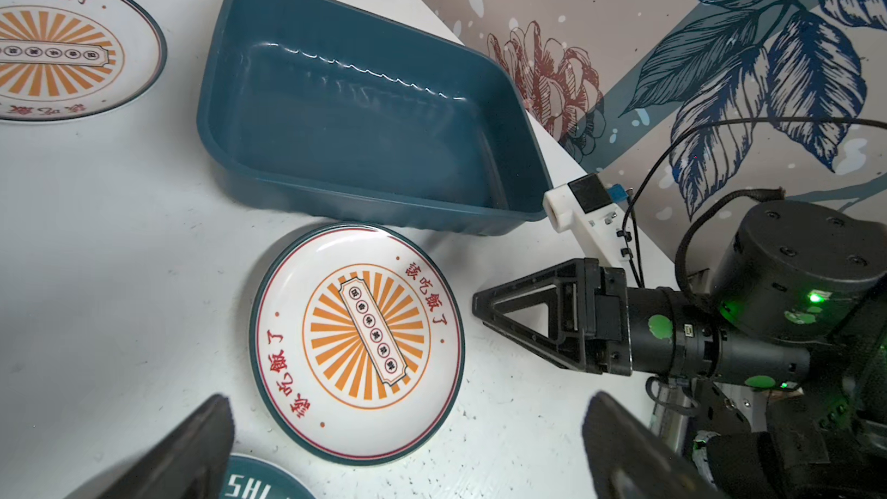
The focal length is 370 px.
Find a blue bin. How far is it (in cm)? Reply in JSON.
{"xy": [367, 207], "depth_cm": 33.1}
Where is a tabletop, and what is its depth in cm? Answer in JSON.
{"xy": [84, 220], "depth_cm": 27.2}
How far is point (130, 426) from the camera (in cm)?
22.6
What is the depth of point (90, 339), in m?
0.239
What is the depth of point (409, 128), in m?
0.463
